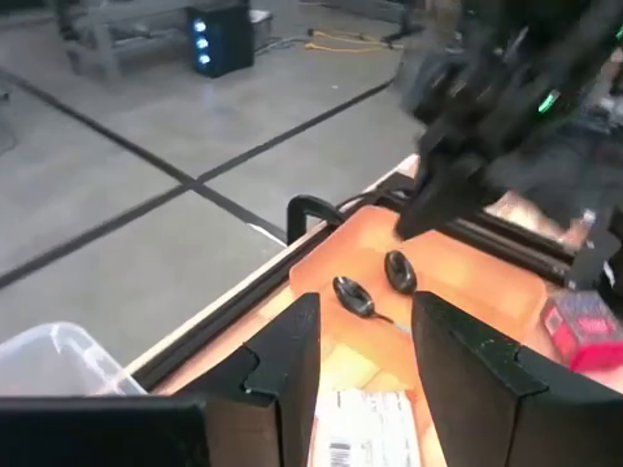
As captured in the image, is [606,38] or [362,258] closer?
[606,38]

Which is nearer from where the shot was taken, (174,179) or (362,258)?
(362,258)

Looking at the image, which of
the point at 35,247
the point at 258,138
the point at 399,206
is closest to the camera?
the point at 399,206

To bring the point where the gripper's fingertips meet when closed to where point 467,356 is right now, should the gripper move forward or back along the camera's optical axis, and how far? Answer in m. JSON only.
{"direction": "back", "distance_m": 0.038}

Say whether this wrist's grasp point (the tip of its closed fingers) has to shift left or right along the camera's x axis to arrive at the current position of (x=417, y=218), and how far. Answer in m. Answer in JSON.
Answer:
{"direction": "right", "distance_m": 0.064}

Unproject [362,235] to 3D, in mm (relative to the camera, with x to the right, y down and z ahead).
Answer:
(75, 3, 612)

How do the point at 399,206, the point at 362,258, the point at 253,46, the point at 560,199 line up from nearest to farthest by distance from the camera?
1. the point at 560,199
2. the point at 362,258
3. the point at 399,206
4. the point at 253,46

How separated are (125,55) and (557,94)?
4040 millimetres

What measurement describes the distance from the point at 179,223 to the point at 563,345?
1.840 meters

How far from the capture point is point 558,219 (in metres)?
0.238

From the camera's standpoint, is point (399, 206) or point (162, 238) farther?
point (162, 238)

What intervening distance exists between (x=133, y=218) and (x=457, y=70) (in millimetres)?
2068

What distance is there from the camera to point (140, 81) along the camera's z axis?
341.7 cm

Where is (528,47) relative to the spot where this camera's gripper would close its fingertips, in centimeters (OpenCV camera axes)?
(11.0, -12.8, 12.8)

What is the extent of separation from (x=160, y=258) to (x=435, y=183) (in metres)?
1.733

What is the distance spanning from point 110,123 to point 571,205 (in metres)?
3.099

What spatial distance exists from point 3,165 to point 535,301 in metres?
2.841

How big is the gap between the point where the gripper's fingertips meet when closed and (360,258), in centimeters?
50.0

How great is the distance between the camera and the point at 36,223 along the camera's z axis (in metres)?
2.048

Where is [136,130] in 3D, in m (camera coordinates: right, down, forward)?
(-1.129, -0.669, 2.784)

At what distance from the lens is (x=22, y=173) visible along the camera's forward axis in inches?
94.00

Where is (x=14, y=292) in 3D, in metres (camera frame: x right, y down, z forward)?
(-1.176, 0.235, 1.714)

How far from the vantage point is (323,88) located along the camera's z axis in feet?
10.975

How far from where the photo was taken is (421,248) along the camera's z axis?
60.1cm

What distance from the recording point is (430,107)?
0.848 feet

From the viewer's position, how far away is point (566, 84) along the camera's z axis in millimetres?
247

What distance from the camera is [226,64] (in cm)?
354.9
